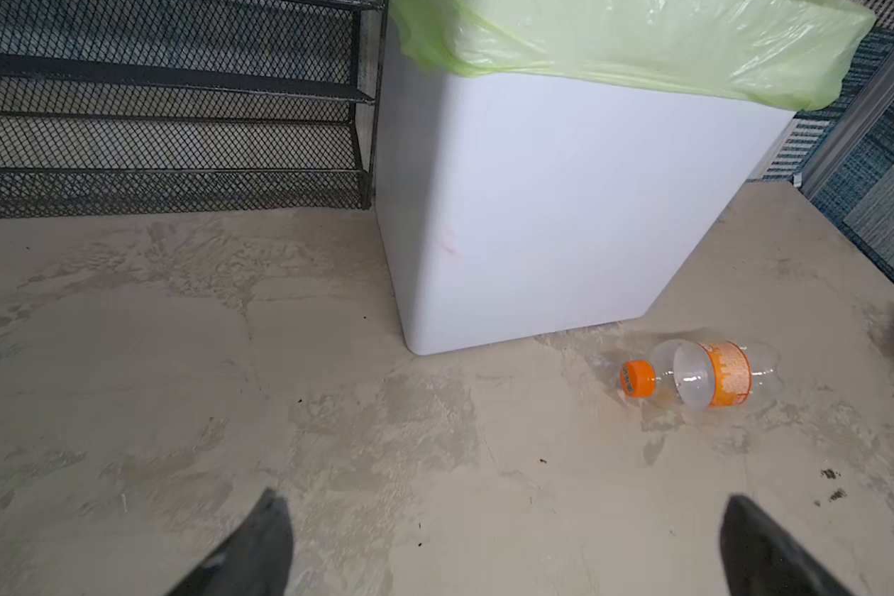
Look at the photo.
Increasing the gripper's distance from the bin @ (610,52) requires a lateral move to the left.
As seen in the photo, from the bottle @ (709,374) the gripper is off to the left.
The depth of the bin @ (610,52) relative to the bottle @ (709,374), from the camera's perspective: closer.
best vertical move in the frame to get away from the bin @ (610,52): down
